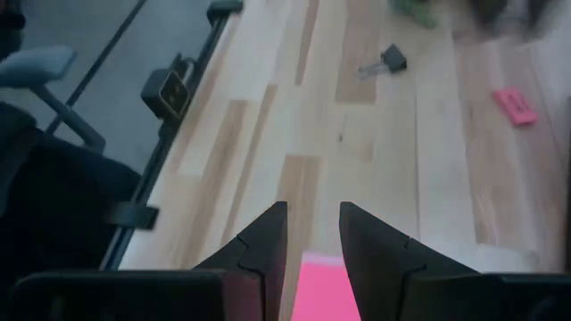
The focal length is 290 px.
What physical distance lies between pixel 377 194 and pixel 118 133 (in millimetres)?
1689

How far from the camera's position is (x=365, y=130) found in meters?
0.313

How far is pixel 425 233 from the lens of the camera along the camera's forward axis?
25.0 centimetres

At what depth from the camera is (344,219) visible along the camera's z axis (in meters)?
0.096

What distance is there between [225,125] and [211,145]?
0.102 feet

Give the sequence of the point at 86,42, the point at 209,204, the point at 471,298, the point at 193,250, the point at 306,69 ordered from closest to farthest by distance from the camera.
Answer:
1. the point at 471,298
2. the point at 193,250
3. the point at 209,204
4. the point at 306,69
5. the point at 86,42

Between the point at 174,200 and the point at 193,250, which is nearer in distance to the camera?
the point at 193,250

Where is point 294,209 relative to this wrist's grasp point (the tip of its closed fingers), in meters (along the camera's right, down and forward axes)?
(-0.003, 0.027, 0.172)

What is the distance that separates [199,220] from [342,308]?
15.8cm

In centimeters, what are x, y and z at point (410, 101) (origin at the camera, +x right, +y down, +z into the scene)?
(13.8, -6.9, 32.2)

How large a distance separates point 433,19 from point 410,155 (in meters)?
0.218

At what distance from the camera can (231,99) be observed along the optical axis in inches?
14.59

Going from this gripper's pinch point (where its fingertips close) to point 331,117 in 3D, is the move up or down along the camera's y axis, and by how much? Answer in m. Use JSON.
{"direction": "up", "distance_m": 0.070}

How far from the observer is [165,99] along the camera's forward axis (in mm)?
330

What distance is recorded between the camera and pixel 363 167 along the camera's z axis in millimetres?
292

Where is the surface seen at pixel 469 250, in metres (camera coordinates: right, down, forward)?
(0.151, 0.072, 0.238)

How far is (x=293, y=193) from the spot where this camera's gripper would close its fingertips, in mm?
182

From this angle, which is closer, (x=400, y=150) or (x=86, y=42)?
(x=400, y=150)

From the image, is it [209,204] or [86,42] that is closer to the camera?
[209,204]

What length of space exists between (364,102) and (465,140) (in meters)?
0.110

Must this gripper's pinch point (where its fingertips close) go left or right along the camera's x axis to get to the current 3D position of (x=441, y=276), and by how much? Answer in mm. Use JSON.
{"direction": "right", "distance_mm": 18}

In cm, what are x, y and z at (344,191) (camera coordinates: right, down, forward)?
(5.6, 2.8, 28.2)

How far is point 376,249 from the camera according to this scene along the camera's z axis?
0.072m

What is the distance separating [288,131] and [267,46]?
155mm

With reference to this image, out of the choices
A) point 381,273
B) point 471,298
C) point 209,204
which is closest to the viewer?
point 471,298

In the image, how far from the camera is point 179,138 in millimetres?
353

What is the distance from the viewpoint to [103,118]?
5.557ft
